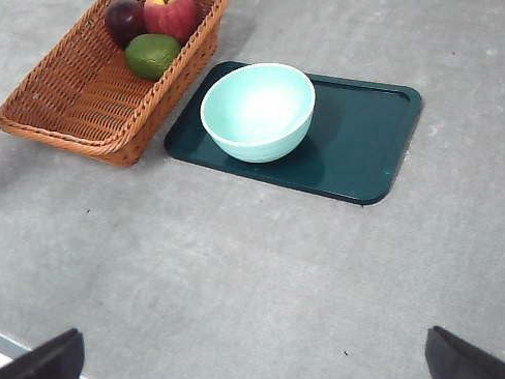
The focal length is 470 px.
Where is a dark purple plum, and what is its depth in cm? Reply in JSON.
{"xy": [124, 18], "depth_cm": 60.1}
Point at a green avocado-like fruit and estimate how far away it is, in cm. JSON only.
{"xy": [153, 56], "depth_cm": 56.4}
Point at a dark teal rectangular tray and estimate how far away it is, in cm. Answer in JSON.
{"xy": [359, 138], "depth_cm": 50.3}
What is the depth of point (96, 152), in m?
0.488
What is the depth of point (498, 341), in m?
0.369
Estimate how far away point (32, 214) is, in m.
0.537
